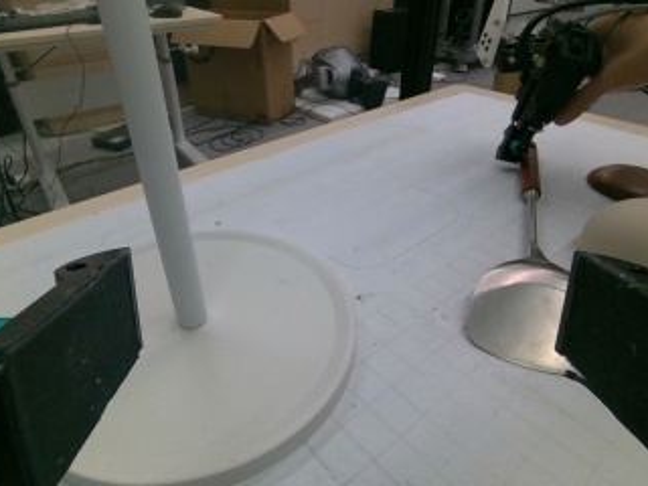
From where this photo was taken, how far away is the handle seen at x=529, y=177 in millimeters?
440 millimeters
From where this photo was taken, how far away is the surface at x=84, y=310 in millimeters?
68 millimeters
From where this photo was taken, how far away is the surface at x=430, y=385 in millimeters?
254 millimeters
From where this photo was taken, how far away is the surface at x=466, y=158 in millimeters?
512 millimeters
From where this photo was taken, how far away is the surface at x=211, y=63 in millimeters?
2328 millimeters
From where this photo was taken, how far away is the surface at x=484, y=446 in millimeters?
224 millimeters
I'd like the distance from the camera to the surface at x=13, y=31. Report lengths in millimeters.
1258 millimeters
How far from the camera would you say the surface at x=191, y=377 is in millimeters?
241 millimeters
